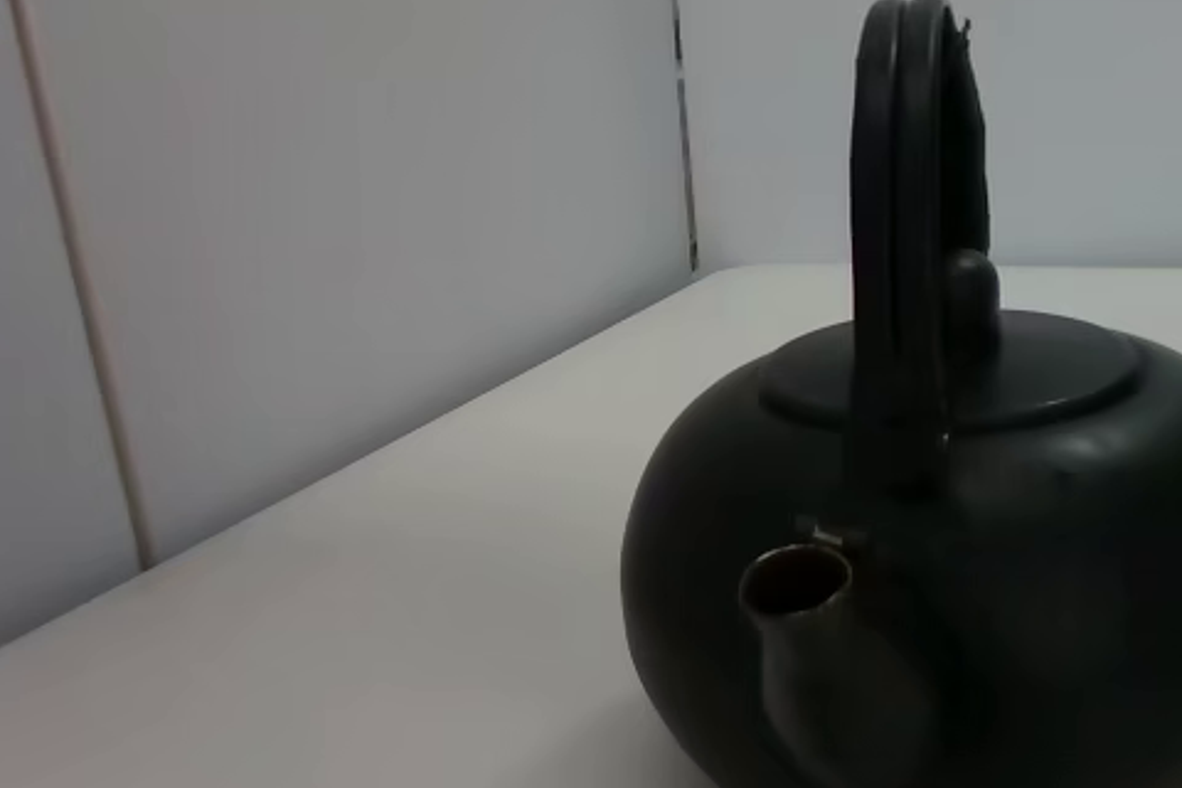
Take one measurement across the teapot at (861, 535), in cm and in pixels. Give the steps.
Actual span ≈ 11.1 cm
Edge pixels: (651, 694), (1127, 336)
Span in pixels = √((1127 - 651)² + (694 - 336)²) = 596 px
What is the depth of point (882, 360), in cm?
24.2
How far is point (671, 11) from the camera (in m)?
0.72
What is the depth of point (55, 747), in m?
0.36
